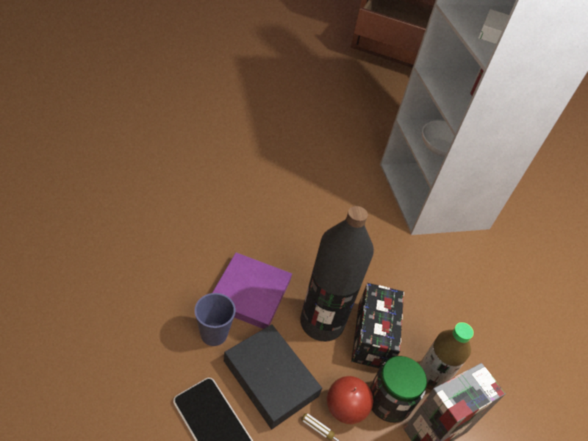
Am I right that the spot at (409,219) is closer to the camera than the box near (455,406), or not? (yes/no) no
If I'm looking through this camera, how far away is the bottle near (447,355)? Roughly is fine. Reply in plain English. Its depth is about 89 centimeters.
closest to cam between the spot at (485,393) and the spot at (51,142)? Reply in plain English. The nearer one is the spot at (485,393).
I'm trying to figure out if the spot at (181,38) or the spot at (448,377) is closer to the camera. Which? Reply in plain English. It looks like the spot at (448,377) is nearer.
